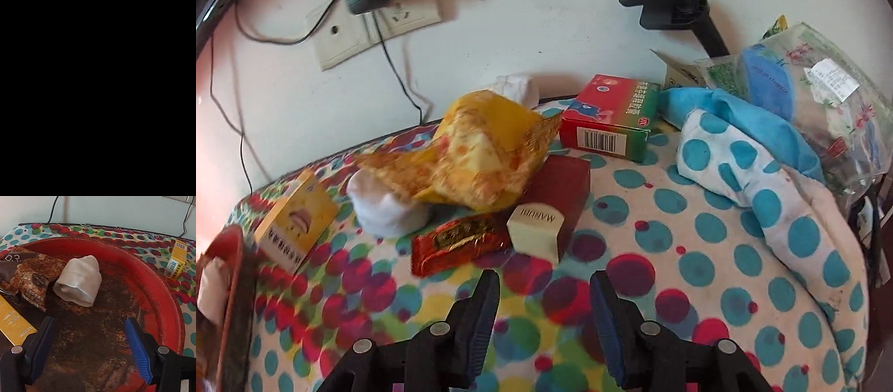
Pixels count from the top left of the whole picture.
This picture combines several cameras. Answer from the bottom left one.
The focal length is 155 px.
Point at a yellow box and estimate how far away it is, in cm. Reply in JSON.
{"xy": [8, 318], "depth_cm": 15.6}
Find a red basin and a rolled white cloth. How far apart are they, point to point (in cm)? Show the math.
Red basin: pixel (173, 305), depth ≈ 19.8 cm
Rolled white cloth: pixel (79, 279), depth ≈ 21.5 cm
Offset across the image ≈ 14.1 cm
Depth offset = 21.5 - 19.8 = 1.7 cm
Distance = sqrt(offset across the image^2 + depth offset^2) = sqrt(14.1^2 + 1.7^2) = 14.2 cm
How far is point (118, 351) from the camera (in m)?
0.187
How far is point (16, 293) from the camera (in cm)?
18.9
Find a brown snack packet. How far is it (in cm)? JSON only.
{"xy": [22, 271], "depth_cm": 19.0}
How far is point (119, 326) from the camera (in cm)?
21.4
